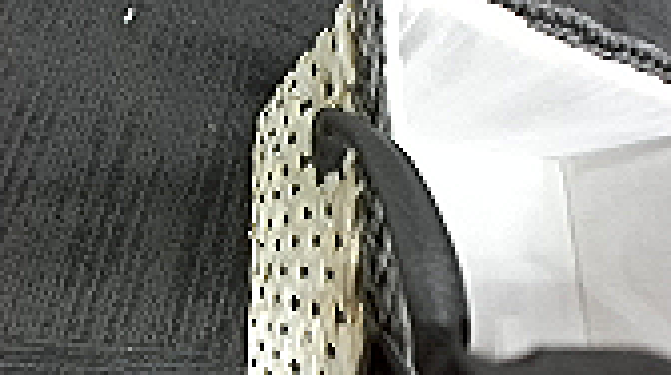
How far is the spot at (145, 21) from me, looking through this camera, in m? 0.275
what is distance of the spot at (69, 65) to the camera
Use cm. 24.9
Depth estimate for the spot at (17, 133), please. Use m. 0.230
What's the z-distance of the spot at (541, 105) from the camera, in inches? 10.9
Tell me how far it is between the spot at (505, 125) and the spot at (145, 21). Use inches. 12.0
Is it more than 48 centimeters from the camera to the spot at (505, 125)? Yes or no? no
